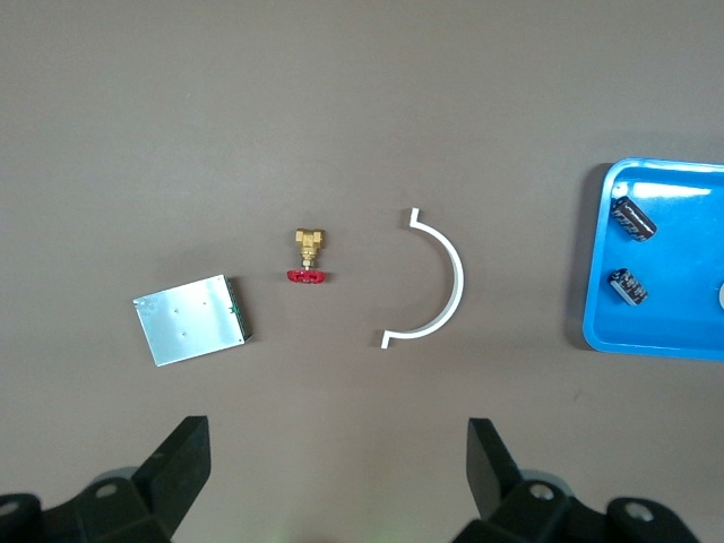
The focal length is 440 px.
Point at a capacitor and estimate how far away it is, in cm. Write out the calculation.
Position in the image: (628, 285)
Opposite edges: (613, 272), (641, 301)
Apparent size = √((641 - 613)² + (301 - 272)²) = 40 px
True size ≈ 5.3 cm
Distance = focal length × true size / apparent size = 440 × 5.3 / 40 = 58.3 cm
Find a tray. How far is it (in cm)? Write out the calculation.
Position in the image: (679, 259)
Opposite edges: (651, 356), (667, 160)
Apparent size = √((667 - 651)² + (356 - 160)²) = 197 px
True size ≈ 26.5 cm
Distance = focal length × true size / apparent size = 440 × 26.5 / 197 = 59.2 cm
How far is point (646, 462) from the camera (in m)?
0.66
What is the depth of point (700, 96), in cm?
58.9
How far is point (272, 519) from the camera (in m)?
0.67
